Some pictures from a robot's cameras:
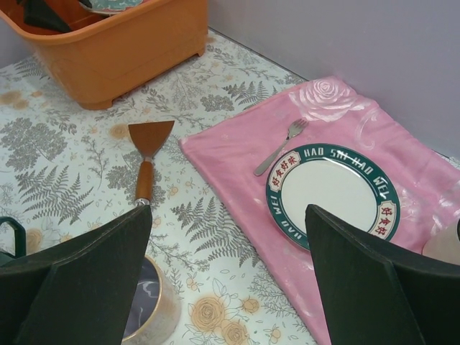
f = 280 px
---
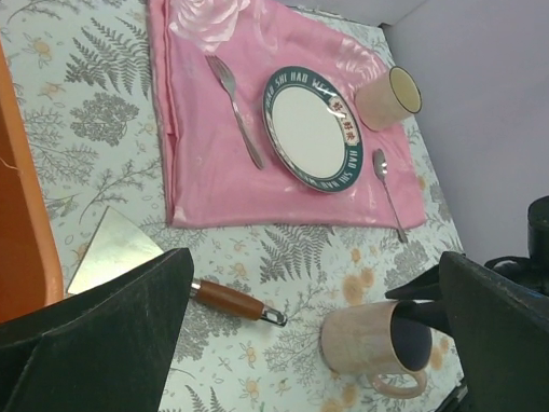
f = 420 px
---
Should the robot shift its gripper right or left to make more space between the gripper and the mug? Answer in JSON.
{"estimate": "left"}
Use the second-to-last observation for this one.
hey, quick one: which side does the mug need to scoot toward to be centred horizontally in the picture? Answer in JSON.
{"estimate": "right"}
